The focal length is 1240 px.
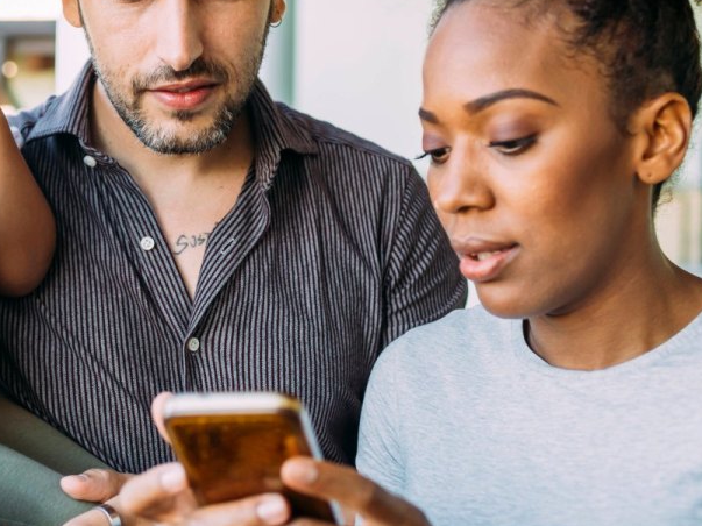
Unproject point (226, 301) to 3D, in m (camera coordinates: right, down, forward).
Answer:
(-0.22, 0.07, 2.22)

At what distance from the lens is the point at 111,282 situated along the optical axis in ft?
7.22

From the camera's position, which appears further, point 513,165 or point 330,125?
point 330,125

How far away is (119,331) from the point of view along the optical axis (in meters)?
2.17

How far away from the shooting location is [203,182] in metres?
2.37

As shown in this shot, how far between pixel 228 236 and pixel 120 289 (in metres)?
0.22

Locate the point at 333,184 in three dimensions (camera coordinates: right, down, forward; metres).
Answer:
(-0.03, -0.15, 2.41)

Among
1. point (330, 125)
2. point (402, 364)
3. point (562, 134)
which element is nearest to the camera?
point (562, 134)

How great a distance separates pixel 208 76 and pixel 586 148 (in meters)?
0.79

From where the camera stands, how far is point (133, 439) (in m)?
2.14

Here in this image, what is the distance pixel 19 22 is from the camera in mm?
14331

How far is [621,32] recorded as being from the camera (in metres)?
1.71

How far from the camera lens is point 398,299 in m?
2.35

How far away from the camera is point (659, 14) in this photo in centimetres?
175

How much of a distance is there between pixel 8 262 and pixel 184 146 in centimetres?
39

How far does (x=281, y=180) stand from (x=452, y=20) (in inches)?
27.3

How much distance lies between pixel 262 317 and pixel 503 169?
0.70m

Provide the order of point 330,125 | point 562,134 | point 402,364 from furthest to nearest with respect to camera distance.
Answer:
point 330,125
point 402,364
point 562,134

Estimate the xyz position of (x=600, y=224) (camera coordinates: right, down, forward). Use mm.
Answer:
(332, -53, 1698)

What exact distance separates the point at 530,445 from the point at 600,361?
0.50ft

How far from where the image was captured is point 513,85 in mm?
1648

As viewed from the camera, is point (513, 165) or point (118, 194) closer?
point (513, 165)
